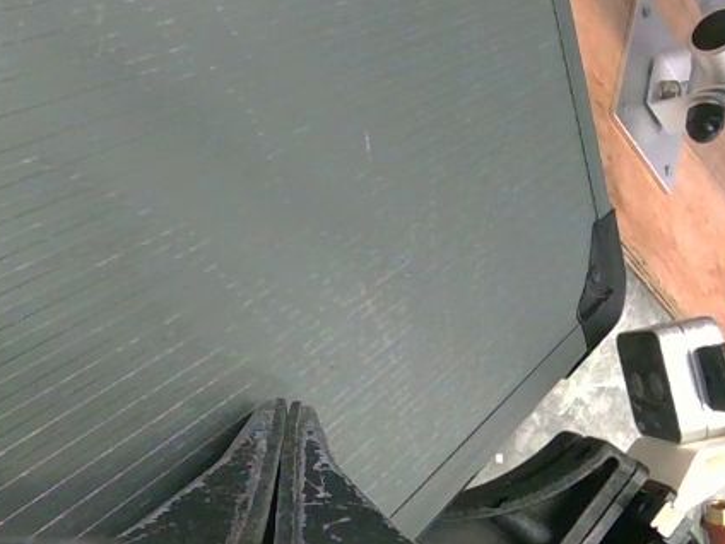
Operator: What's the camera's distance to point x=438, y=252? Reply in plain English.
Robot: In camera coordinates, point x=438, y=252 has a depth of 200mm.
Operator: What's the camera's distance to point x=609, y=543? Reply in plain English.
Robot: In camera coordinates, point x=609, y=543 has a depth of 234mm.
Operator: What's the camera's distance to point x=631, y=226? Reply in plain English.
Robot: In camera coordinates, point x=631, y=226 has a depth of 495mm.
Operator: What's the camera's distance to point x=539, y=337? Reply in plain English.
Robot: In camera coordinates, point x=539, y=337 has a depth of 239mm.
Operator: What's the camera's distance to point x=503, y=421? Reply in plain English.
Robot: In camera coordinates, point x=503, y=421 has a depth of 219mm.
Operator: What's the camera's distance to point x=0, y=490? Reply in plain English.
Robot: In camera coordinates, point x=0, y=490 has a depth of 107mm.
